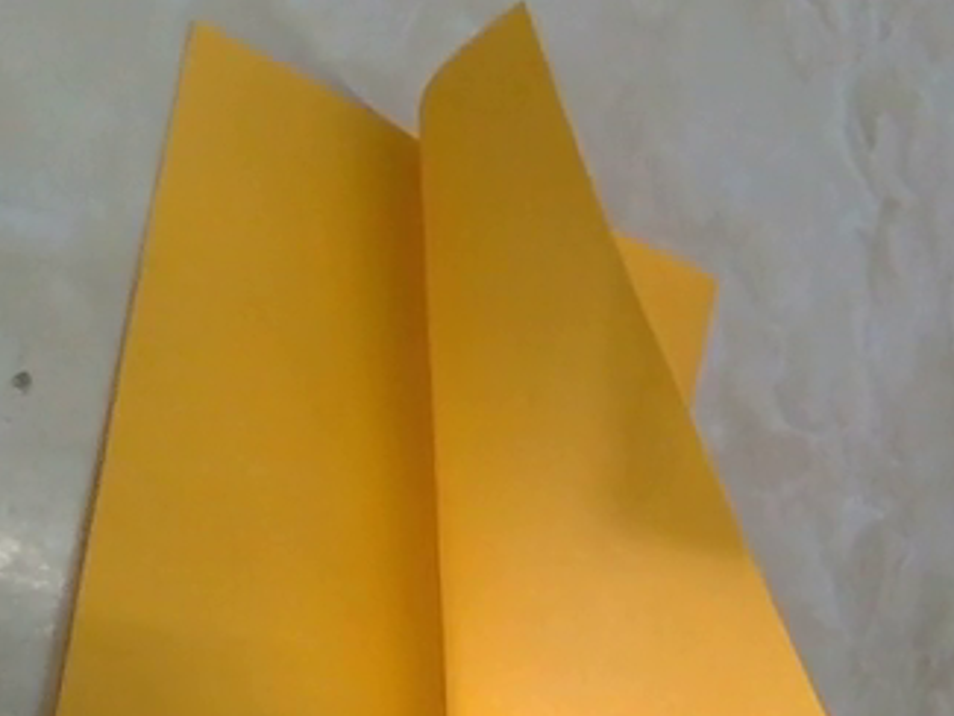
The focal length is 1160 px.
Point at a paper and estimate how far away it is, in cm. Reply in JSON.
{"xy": [556, 514], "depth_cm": 12.7}
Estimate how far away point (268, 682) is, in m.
0.136
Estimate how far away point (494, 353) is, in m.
0.126
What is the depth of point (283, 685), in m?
0.138
